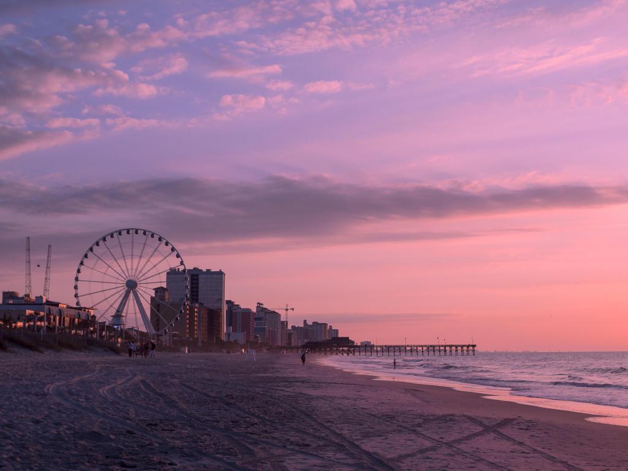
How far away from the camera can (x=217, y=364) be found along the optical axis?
205 ft

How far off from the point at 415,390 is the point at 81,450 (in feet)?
79.0

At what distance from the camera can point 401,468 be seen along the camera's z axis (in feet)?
32.8

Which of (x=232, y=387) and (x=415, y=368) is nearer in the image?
(x=232, y=387)

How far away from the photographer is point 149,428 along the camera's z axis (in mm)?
12727

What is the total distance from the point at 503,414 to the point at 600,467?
9191mm

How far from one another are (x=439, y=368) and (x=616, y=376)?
811 inches

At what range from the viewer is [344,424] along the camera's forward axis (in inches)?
602

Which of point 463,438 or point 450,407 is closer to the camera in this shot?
point 463,438

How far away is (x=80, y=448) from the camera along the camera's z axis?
10.2m

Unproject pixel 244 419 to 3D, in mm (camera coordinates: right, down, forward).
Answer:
(-1651, 4372, 15203)

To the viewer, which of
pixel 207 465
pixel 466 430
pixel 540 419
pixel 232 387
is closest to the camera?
pixel 207 465

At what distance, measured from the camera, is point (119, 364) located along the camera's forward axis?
155 feet

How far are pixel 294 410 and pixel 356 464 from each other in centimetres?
801

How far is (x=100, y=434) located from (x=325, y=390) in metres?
17.1

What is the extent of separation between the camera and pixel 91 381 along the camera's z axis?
25.5m

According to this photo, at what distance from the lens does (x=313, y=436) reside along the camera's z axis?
13016 millimetres

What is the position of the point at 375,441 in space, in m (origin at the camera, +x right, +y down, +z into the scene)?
(1.20, 4.07, 12.63)

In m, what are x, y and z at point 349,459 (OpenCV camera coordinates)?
(0.60, 3.71, 10.65)

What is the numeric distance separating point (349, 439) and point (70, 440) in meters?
5.29

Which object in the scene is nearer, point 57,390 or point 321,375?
point 57,390

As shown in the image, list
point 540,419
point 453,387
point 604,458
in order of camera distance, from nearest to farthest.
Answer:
point 604,458 < point 540,419 < point 453,387

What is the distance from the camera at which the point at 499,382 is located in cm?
4341
